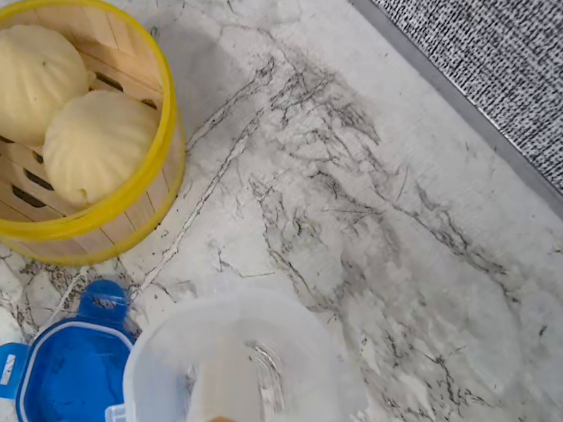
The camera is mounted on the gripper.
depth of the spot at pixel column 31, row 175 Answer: 10.9 inches
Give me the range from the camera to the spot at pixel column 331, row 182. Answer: 13.4 inches
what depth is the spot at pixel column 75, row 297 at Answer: 10.9 inches
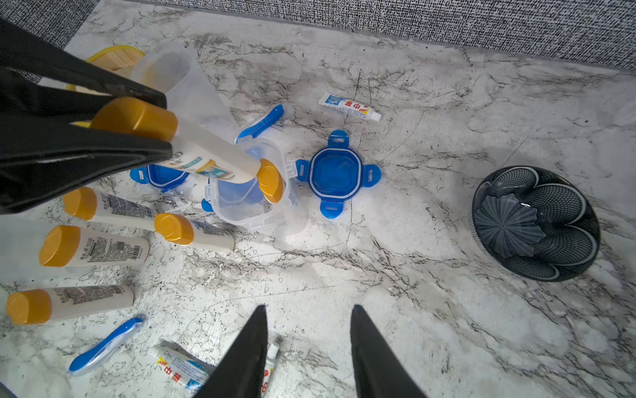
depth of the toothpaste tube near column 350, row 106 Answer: 14.5 inches
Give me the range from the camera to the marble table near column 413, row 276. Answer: 11.6 inches
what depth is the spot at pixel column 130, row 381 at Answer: 11.9 inches
